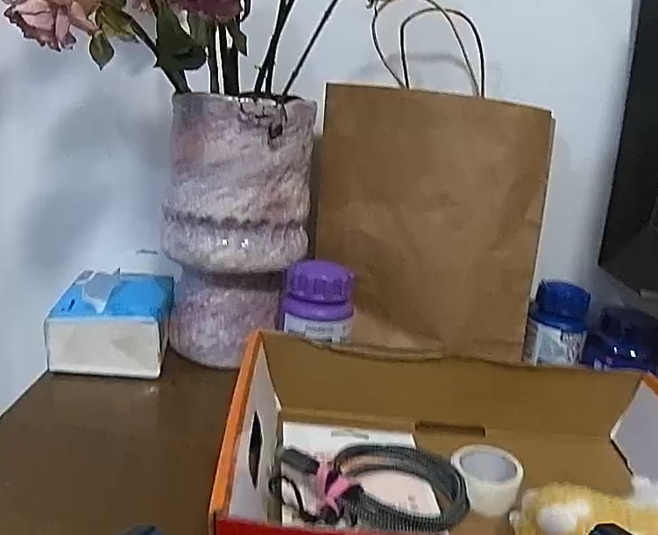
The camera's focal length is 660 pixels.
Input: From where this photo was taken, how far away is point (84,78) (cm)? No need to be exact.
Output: 64 centimeters
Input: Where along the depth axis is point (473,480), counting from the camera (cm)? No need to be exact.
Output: 40 centimeters
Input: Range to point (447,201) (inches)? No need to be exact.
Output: 22 inches
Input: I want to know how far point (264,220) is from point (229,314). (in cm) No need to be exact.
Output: 9 centimeters
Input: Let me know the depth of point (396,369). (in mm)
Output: 496 millimeters
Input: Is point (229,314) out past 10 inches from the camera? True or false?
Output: true
